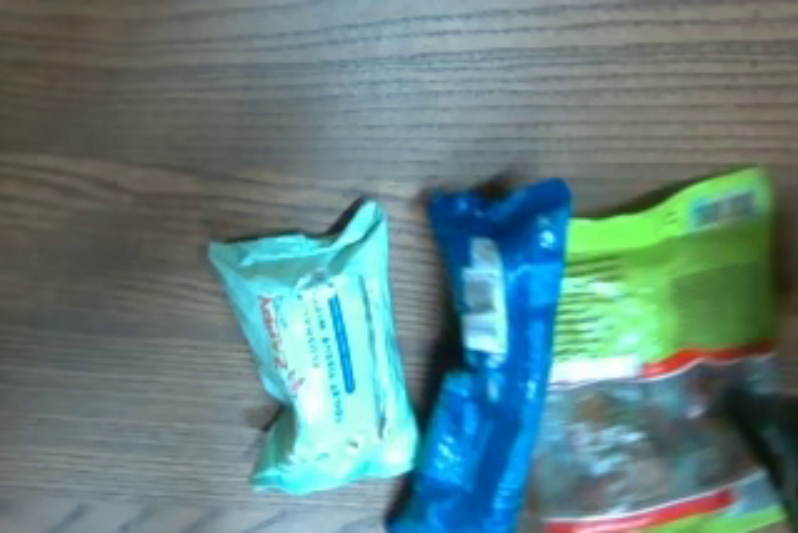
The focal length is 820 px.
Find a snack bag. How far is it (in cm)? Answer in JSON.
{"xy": [303, 281], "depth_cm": 34.1}
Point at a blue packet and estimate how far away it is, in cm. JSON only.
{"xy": [499, 233], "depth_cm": 34.4}
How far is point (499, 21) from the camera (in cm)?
37.4
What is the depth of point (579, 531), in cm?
38.0
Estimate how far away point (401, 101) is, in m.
0.37
